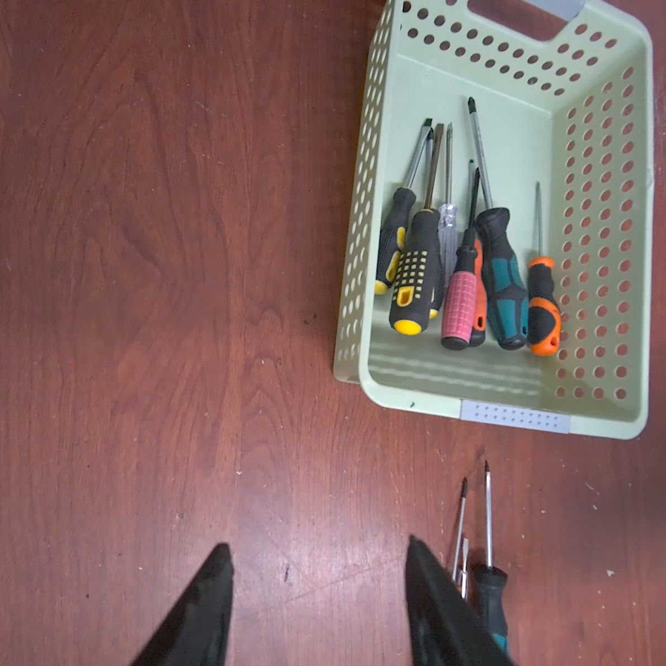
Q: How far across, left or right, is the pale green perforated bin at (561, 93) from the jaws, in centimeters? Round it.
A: 22 centimetres to the right
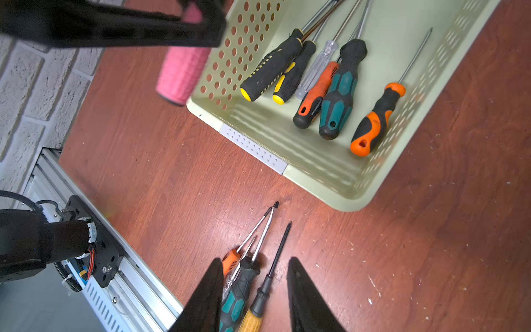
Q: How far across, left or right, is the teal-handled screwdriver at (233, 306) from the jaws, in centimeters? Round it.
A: 3 centimetres to the left
